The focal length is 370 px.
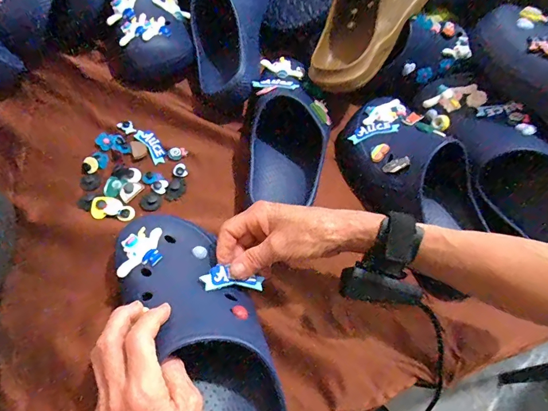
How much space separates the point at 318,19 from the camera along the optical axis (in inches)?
22.17

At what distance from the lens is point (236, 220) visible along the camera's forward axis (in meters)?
0.352

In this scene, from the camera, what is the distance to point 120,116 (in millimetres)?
524

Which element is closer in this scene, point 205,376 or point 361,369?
point 205,376

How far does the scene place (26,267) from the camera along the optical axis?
1.261ft

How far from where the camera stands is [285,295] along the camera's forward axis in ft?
1.359

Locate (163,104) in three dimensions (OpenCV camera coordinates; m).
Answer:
(-0.167, -0.151, 0.542)

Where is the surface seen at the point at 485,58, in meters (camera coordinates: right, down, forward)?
(0.287, -0.200, 0.514)

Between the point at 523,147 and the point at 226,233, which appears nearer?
the point at 226,233

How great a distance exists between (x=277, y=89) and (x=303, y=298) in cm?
27.1

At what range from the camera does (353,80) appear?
19.38 inches

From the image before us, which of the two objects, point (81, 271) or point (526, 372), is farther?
point (526, 372)

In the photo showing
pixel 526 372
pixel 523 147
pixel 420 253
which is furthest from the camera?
pixel 526 372

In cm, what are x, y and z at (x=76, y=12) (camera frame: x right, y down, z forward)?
(-29.1, -28.3, 52.6)

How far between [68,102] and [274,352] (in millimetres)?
446

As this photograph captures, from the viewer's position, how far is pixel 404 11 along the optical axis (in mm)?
490

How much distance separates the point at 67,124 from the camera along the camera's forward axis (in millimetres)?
502

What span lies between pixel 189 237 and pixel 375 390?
246mm

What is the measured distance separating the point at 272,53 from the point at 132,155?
278 millimetres

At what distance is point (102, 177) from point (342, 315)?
34.0 cm

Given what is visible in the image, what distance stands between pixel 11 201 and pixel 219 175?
253 mm

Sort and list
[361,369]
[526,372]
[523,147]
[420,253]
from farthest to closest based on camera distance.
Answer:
[526,372]
[523,147]
[361,369]
[420,253]

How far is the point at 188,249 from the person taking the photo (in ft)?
1.220
